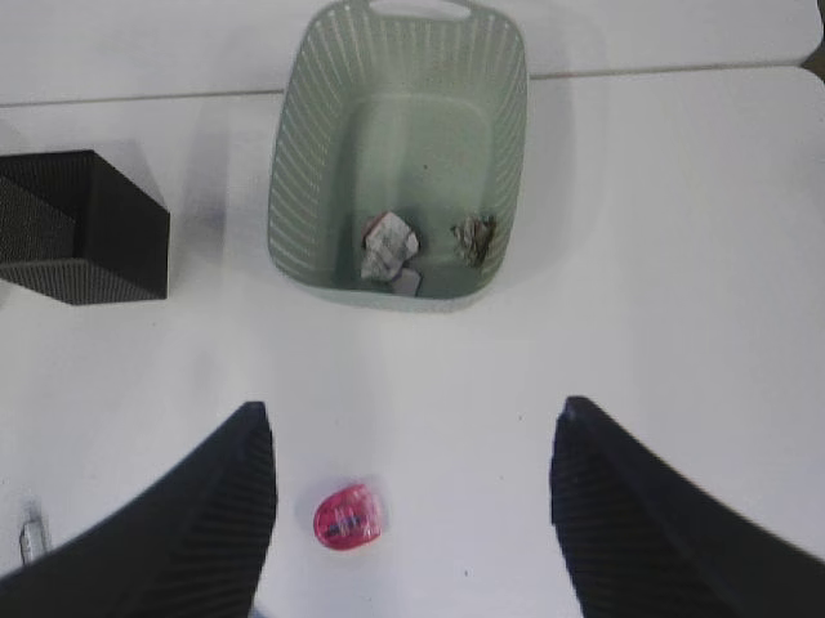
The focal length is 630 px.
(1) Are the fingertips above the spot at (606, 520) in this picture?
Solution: yes
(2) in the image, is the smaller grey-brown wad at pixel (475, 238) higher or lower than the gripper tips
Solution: higher
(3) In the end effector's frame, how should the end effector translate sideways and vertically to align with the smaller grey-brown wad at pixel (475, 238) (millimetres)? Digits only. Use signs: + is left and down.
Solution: (-54, 87)
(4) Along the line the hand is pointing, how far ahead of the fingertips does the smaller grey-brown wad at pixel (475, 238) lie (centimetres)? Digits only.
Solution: 33.1
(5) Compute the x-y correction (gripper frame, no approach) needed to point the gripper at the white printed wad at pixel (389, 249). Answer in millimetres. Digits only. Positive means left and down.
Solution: (8, 88)
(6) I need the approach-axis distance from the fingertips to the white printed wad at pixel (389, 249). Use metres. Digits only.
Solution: 0.316
